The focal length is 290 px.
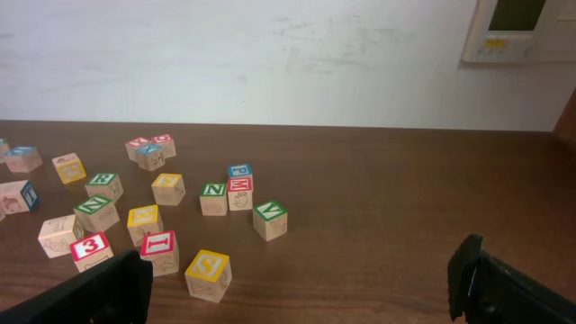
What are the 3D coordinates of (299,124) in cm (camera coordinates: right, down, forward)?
(3.0, -7.9, 62.9)

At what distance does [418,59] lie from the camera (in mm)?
558

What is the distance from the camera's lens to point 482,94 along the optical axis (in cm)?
58.9

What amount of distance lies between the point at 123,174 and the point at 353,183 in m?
0.35

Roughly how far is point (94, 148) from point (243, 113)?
283 millimetres

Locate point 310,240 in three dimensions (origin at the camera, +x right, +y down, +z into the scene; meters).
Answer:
(0.029, 0.091, 0.335)

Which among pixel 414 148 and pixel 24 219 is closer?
pixel 24 219

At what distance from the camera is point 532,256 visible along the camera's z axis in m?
0.32

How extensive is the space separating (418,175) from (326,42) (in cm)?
29.2

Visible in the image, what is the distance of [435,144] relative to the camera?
56.2cm

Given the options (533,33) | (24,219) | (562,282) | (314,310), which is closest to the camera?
(314,310)

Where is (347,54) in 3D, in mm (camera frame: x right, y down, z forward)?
(119, -203, 555)

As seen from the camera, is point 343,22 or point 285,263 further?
point 343,22

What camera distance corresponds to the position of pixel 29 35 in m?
0.54

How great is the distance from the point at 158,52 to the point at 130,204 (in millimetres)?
318

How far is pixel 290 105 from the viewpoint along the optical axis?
607 mm

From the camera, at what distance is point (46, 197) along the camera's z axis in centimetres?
39.7

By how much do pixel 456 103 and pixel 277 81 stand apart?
37.2 centimetres

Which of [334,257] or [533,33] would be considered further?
[533,33]

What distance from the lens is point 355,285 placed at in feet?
0.93

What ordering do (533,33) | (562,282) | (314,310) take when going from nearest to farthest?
(314,310) < (562,282) < (533,33)

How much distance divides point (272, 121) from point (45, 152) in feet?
1.37

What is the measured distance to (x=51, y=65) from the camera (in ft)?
1.87
